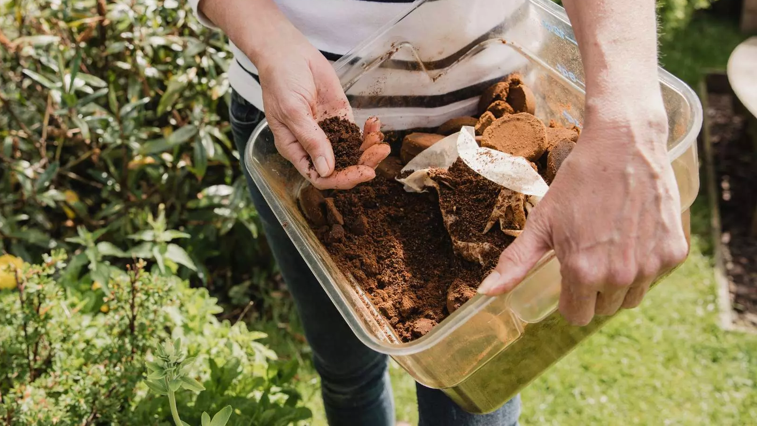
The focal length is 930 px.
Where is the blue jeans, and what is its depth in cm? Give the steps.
Pixel: (336, 338)
Opposite edges: (233, 94), (419, 425)
Size in the image = √((419 − 233)² + (425 − 94)²) = 380 px
Physical size ≈ 38.5 cm
Distance = focal length × physical size ÷ size in the image = 930 × 38.5 ÷ 380 = 94.2 cm
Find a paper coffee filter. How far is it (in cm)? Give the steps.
Pixel: (477, 162)
Opposite edges: (412, 159), (542, 178)
Size in the image = √((542 − 412)² + (178 − 159)²) = 131 px
Physical size ≈ 9.9 cm
Distance = focal length × physical size ÷ size in the image = 930 × 9.9 ÷ 131 = 70.3 cm
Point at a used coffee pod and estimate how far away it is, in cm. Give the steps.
Pixel: (517, 136)
Opposite edges: (482, 133), (546, 138)
Size in the image = √((546 − 482)² + (138 − 133)²) = 64 px
Physical size ≈ 5.0 cm
Distance = focal length × physical size ÷ size in the image = 930 × 5.0 ÷ 64 = 72.7 cm
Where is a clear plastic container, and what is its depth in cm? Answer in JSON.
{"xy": [430, 96], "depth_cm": 82.9}
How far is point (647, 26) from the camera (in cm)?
63.3
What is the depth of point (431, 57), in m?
0.834
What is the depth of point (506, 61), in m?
0.824
